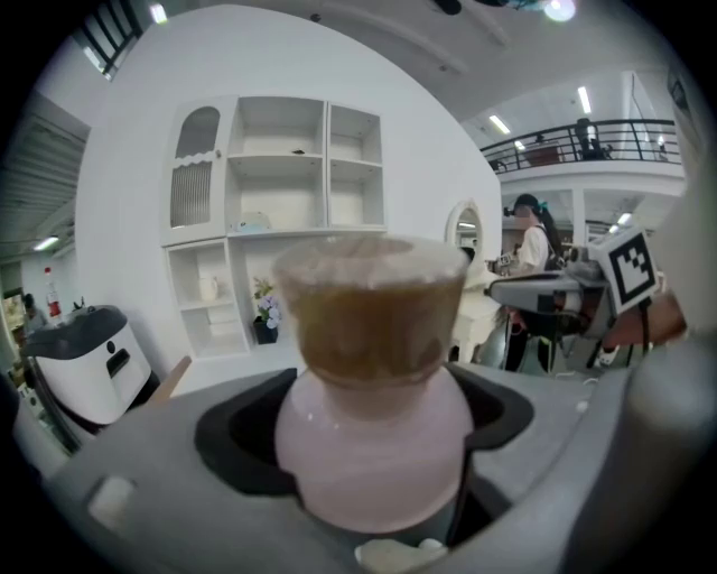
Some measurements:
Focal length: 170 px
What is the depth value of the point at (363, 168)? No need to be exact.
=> 72 cm
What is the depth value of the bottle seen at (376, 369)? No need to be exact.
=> 5 cm
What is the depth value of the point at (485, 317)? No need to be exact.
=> 97 cm
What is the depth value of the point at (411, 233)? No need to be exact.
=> 114 cm
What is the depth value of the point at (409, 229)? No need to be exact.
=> 112 cm
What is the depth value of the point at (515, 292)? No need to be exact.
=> 15 cm
